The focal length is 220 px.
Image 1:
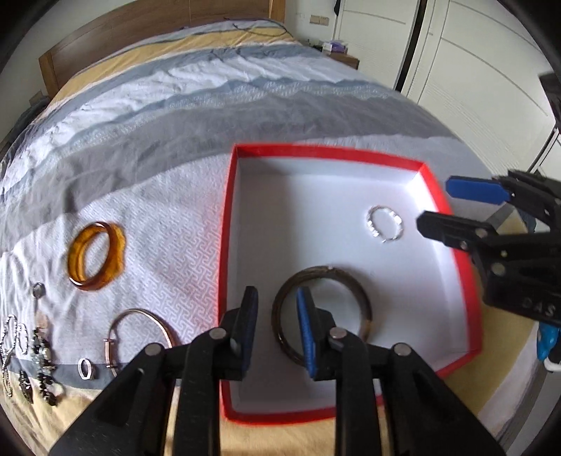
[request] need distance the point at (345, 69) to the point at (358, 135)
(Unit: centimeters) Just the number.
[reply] 48.1
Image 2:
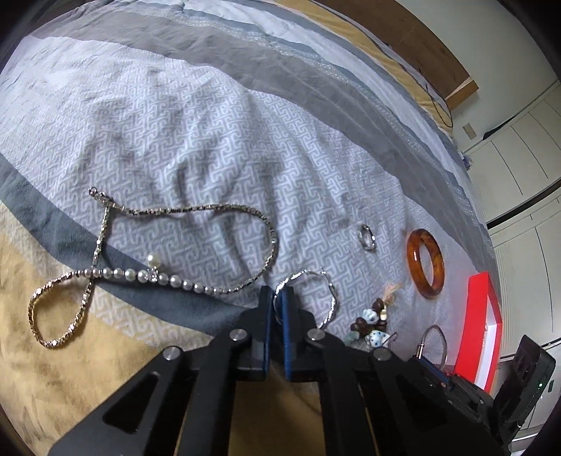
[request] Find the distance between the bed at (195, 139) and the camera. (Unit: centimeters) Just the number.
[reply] 11.5
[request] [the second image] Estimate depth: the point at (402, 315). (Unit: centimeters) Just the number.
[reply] 14.7
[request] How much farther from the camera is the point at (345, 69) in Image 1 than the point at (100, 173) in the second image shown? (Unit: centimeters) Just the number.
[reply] 42.6
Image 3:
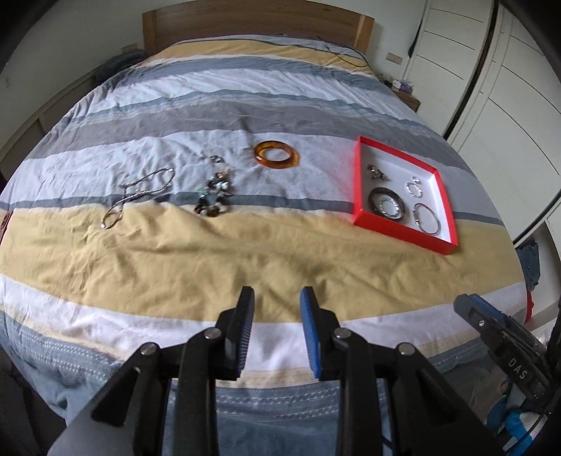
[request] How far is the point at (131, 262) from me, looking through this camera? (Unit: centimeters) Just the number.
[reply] 23.1
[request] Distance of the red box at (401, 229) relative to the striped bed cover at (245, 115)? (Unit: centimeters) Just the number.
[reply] 40.3
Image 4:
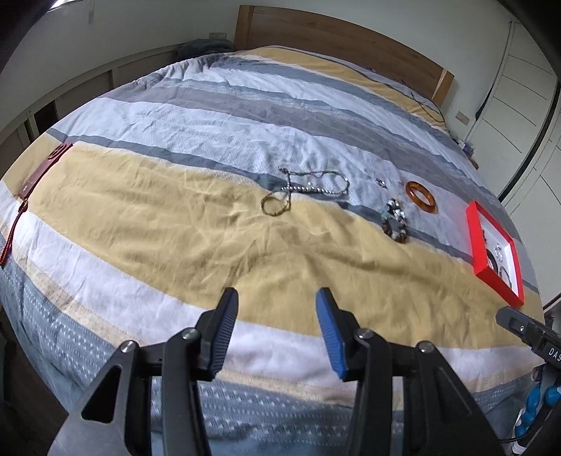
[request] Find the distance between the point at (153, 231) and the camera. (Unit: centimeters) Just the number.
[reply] 20.2
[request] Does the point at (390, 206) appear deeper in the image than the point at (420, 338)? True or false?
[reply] true
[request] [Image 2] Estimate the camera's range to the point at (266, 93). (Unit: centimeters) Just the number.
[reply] 16.5
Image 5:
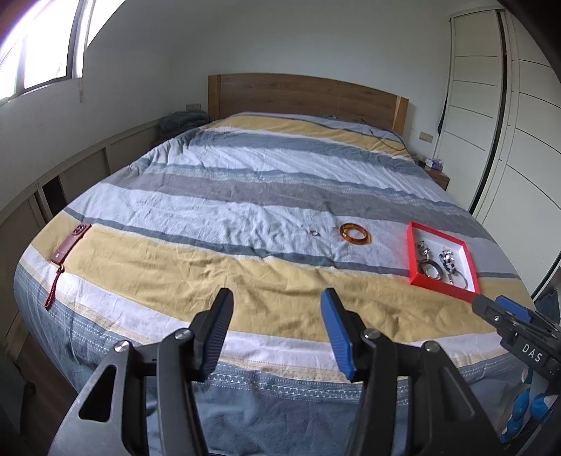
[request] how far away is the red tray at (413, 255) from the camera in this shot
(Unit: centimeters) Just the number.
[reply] 42.8
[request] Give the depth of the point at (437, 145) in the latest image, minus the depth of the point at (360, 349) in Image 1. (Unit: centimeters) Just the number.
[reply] 159.1
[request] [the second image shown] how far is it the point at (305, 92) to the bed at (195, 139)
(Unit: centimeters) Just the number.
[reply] 15.0
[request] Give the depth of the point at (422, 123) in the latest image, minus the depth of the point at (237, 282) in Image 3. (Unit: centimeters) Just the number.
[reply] 134.9
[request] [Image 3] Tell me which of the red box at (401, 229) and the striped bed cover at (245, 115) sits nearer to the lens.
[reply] red box
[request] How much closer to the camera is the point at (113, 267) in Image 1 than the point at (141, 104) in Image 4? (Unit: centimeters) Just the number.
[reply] 22.4
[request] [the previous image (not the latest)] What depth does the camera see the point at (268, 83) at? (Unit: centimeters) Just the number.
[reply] 61.3
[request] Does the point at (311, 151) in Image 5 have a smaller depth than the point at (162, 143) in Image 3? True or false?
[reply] false
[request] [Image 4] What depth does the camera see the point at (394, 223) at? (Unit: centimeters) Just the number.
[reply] 28.0
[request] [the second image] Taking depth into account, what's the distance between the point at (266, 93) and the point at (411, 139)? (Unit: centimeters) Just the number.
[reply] 30.6
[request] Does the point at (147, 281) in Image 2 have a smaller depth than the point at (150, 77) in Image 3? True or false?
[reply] true
